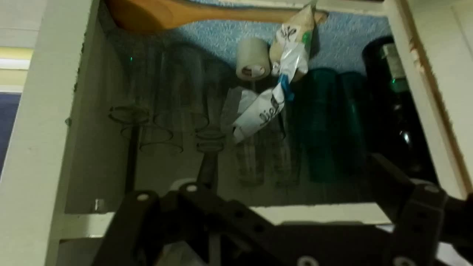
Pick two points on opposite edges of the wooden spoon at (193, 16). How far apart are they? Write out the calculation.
True size ≈ 25.8 cm
Opposite edges: (112, 16), (291, 16)
Size in the image = 291 − 112 = 179 px
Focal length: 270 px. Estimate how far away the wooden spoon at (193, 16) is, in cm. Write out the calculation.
Distance from the camera = focal length × true size / size in the image = 270 × 25.8 / 179 = 38.9 cm
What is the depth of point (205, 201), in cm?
10.6
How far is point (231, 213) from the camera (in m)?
0.092
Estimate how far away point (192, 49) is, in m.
0.475
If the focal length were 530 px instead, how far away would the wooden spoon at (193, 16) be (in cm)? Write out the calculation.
Distance from the camera = focal length × true size / size in the image = 530 × 25.8 / 179 = 76.4 cm
